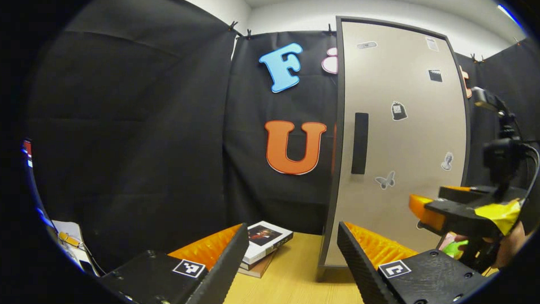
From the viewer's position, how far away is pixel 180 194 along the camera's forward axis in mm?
729

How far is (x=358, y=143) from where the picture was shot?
0.336 meters

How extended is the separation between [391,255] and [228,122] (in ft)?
3.241

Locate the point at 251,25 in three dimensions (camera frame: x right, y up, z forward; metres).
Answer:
(-0.189, 1.053, 1.029)

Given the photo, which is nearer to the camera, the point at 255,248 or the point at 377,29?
the point at 377,29

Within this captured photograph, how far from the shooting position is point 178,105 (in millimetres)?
714

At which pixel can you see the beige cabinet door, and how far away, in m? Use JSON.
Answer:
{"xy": [402, 167], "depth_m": 0.317}

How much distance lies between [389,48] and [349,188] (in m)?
0.412

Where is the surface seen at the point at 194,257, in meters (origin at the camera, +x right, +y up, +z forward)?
(-0.051, -0.074, 0.089)

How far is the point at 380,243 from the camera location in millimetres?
92

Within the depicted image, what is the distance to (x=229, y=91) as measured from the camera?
0.990 m

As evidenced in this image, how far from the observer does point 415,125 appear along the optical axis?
0.303 m

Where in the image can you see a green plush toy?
(454, 248)

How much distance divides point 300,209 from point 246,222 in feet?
1.091

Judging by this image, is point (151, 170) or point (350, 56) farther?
point (151, 170)

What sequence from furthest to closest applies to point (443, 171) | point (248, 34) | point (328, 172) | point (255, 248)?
point (248, 34) → point (328, 172) → point (255, 248) → point (443, 171)

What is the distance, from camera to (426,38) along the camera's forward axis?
26.0 cm

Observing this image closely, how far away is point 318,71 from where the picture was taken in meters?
0.867

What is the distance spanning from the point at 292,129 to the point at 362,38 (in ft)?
1.978
